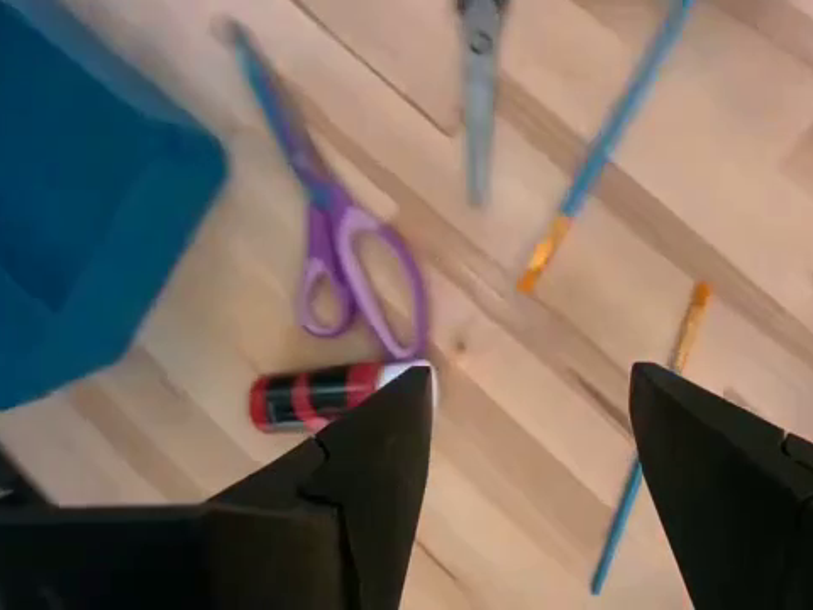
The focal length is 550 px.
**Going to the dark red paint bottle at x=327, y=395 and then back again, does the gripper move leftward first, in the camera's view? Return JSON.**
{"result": "yes"}

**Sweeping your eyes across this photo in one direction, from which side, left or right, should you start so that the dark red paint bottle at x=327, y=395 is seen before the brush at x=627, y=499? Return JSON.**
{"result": "left"}

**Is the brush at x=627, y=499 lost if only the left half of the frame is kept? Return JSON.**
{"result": "yes"}

